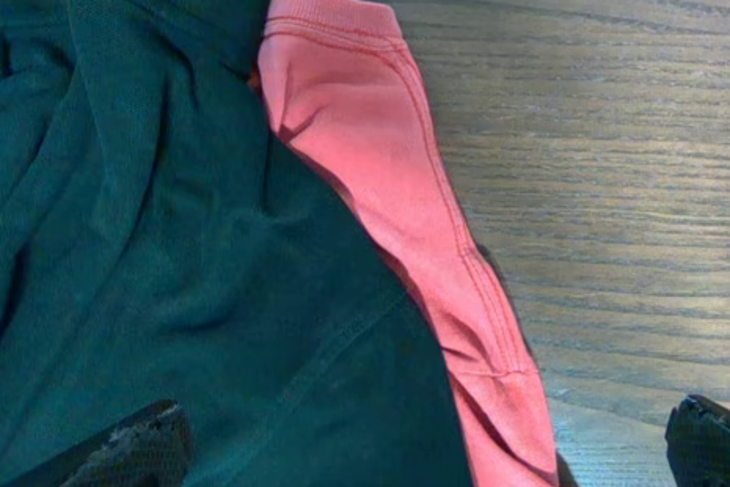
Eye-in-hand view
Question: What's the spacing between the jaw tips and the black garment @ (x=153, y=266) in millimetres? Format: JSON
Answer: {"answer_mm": 177}

